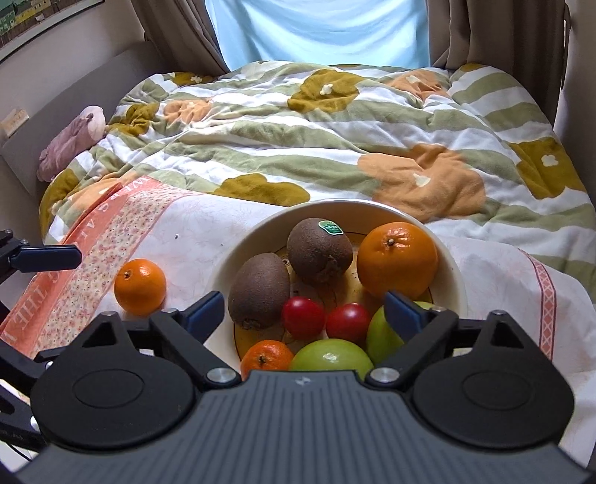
how far away is the spot at (174, 69) from the camera in this shot
Looks like 1322 millimetres.

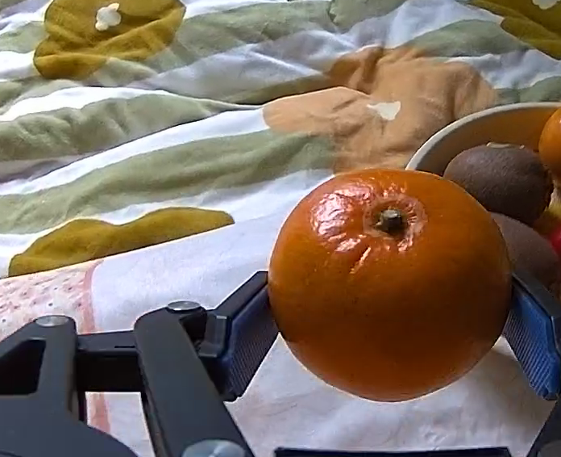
how far away is the spot at (519, 14) from the camera in this shot
Looks like 814 millimetres.

